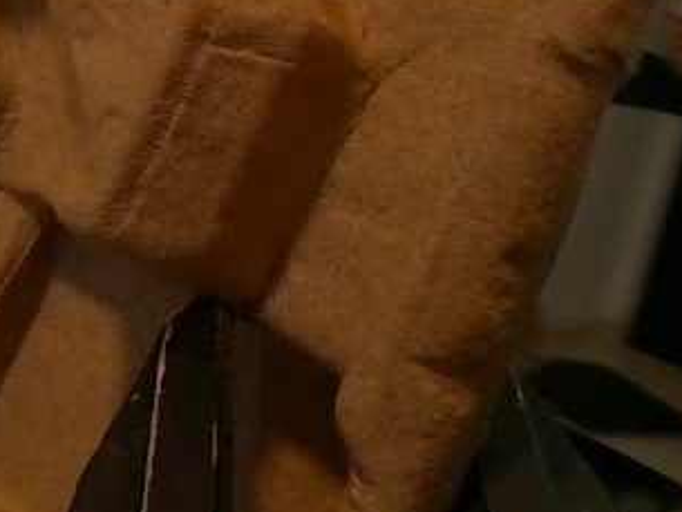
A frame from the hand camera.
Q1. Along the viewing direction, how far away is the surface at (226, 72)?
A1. 82 millimetres

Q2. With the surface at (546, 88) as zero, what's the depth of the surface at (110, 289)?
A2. 39 millimetres

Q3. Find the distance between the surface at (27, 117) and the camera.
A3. 110 millimetres

